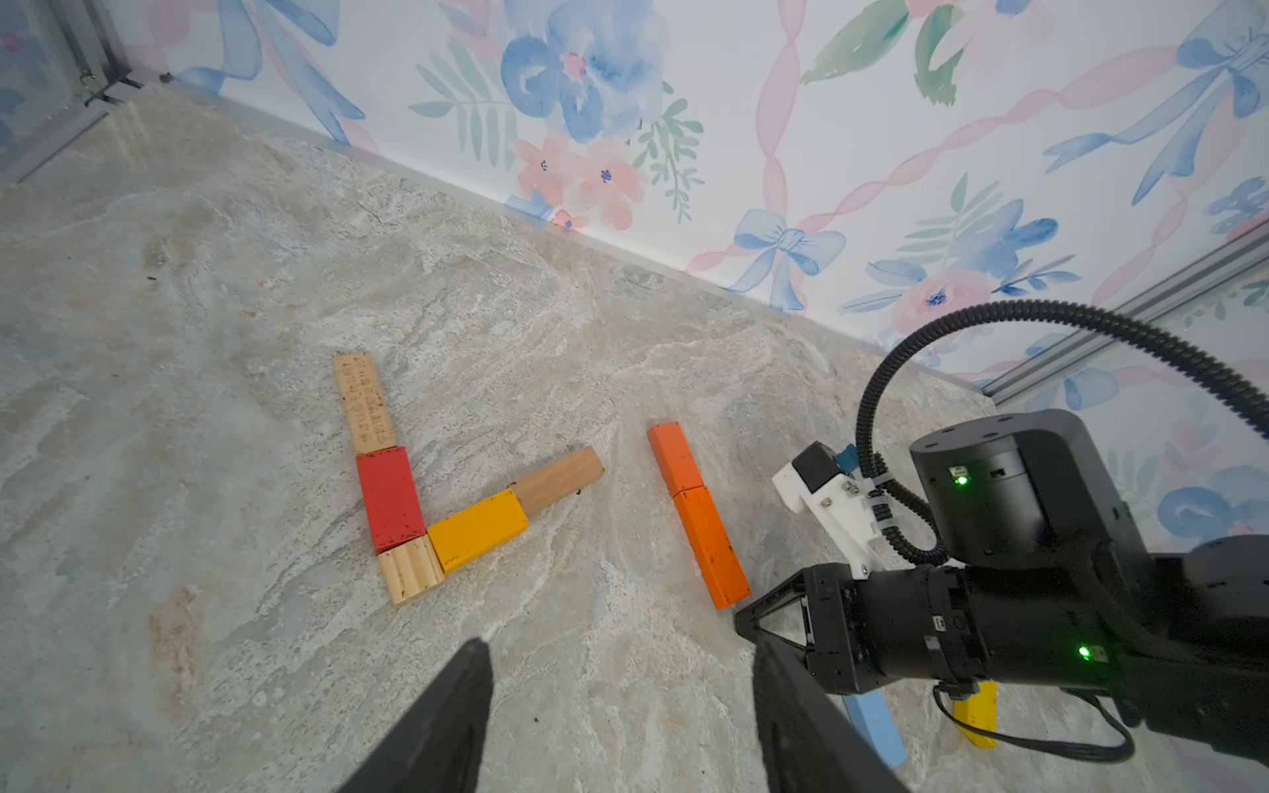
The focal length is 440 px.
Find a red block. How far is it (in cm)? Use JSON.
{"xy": [394, 510], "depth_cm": 28.0}
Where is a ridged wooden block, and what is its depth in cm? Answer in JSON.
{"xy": [412, 566], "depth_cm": 26.9}
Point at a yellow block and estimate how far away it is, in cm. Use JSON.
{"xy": [491, 521], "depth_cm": 29.9}
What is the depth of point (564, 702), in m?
0.28
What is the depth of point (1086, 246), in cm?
56.3
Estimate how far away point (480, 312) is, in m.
0.40
